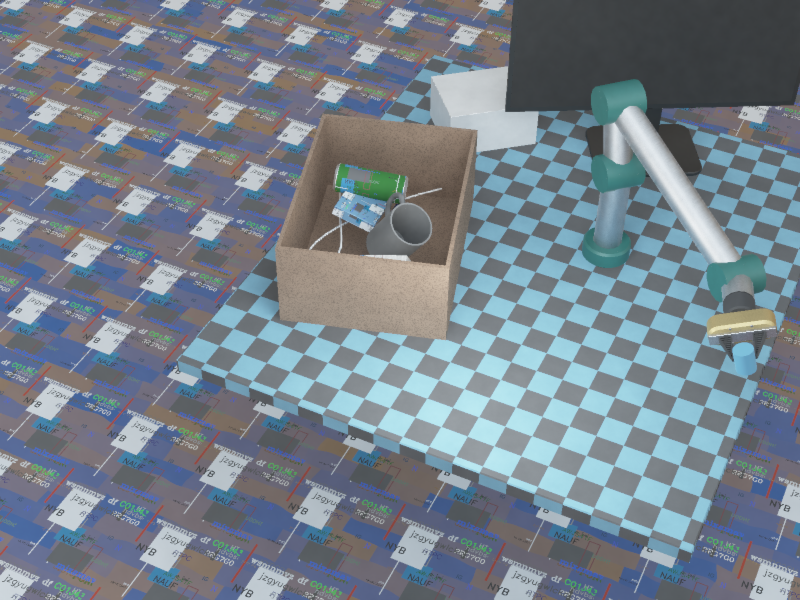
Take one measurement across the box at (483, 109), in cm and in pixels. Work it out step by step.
Real span ≈ 17.5 cm
Opposite edges: (478, 70), (489, 149)
Apparent span = √((489 - 478)² + (149 - 70)²) = 80 px
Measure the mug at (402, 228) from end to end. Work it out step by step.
Real span ≈ 10.2 cm
Opposite edges: (388, 254), (416, 205)
Apparent span = √((416 - 388)² + (254 - 205)²) = 56 px
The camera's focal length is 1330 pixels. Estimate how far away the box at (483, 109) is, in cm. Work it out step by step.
Depth = focal length × real span / apparent span = 1330 × 17.5 / 80 = 290.9 cm
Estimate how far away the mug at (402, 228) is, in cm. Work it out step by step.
Depth = focal length × real span / apparent span = 1330 × 10.2 / 56 = 242.2 cm
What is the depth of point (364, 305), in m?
2.334
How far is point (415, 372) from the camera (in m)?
2.302
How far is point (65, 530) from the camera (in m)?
2.937
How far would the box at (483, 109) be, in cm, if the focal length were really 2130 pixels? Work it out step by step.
Depth = focal length × real span / apparent span = 2130 × 17.5 / 80 = 465.9 cm
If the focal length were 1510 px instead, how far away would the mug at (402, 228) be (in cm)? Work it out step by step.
Depth = focal length × real span / apparent span = 1510 × 10.2 / 56 = 275.0 cm
